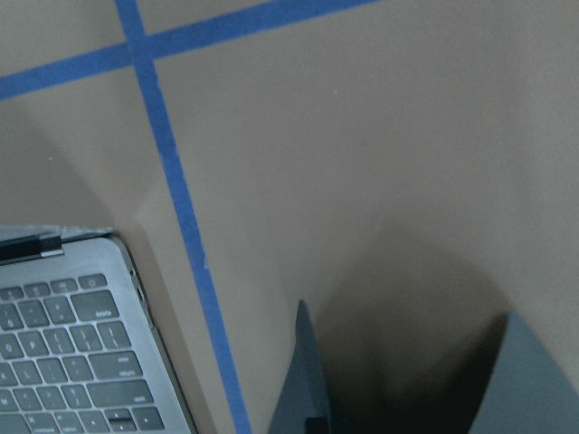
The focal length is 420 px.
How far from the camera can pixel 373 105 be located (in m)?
0.171

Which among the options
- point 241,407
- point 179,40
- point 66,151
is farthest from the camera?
point 241,407

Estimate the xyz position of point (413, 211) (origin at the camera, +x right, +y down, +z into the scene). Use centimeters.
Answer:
(5.4, -0.2, 18.1)

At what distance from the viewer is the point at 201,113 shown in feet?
0.615

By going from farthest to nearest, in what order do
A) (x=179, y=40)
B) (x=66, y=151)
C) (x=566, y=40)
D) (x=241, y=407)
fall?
1. (x=241, y=407)
2. (x=66, y=151)
3. (x=179, y=40)
4. (x=566, y=40)

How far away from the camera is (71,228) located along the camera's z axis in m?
0.221

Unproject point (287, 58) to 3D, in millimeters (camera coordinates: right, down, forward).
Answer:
(-1, -65, 172)

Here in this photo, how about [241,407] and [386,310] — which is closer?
[386,310]

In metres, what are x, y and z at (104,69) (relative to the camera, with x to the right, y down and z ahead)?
(-0.085, -0.067, 0.191)

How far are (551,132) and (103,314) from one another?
227 mm

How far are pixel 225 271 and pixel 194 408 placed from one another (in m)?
0.094

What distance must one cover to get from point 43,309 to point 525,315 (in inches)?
9.73

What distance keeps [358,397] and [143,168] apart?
0.159 meters

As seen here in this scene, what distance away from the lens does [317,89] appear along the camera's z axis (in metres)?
0.173

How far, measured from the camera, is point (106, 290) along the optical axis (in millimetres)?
220

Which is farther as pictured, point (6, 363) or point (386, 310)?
point (6, 363)

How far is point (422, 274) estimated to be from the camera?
18.9cm

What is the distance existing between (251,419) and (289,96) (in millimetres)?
178

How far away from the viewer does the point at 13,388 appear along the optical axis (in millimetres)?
260

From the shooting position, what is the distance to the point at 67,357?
0.789 feet

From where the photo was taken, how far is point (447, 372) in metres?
0.201

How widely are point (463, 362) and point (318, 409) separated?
0.074 meters

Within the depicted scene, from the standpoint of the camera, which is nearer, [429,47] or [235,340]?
[429,47]
